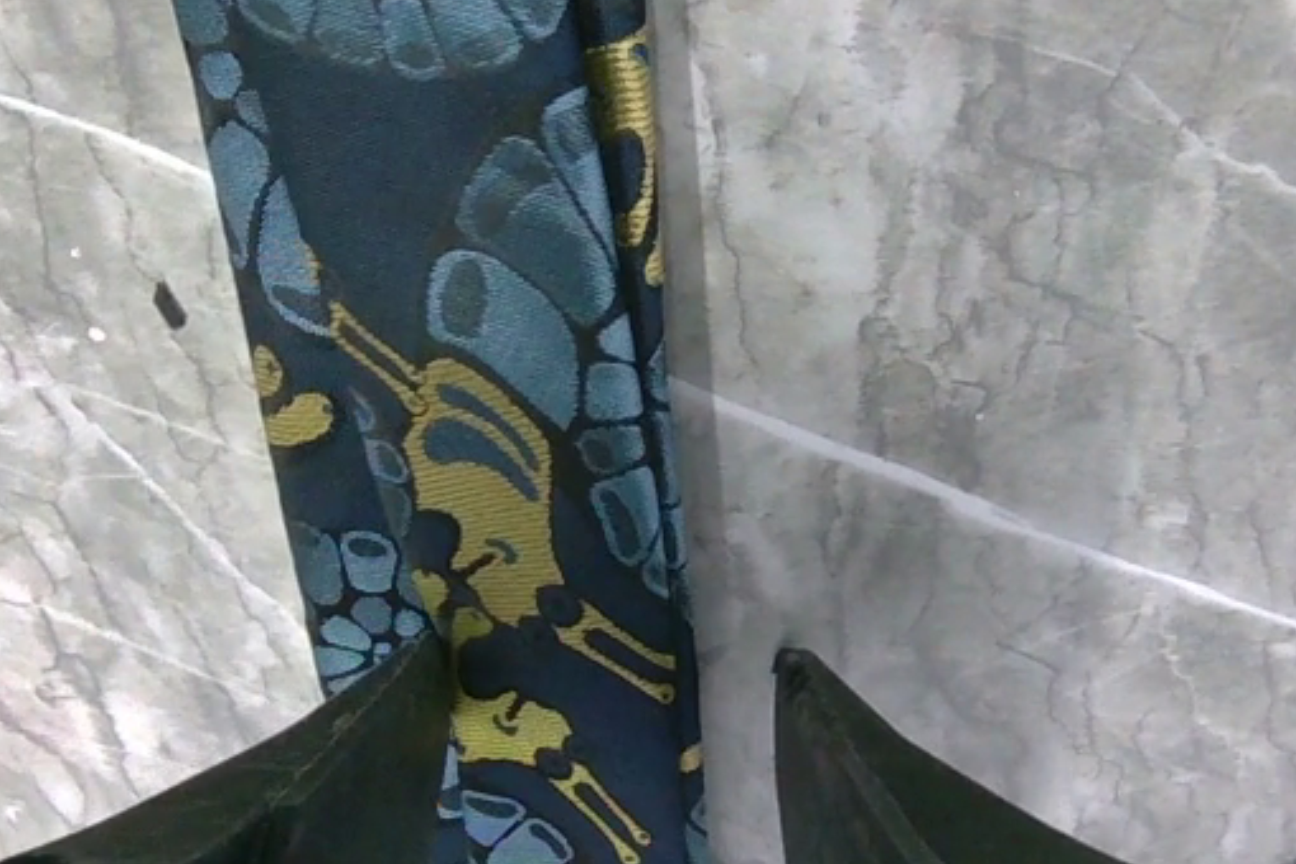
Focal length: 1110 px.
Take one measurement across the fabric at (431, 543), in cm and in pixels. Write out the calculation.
True span ≈ 5.0 cm
Edges: (297, 560), (678, 514)
Span in pixels = √((678 − 297)² + (560 − 514)²) = 384 px
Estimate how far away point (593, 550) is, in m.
0.132
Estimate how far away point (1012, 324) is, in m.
0.121
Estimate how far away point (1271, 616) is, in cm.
13.7
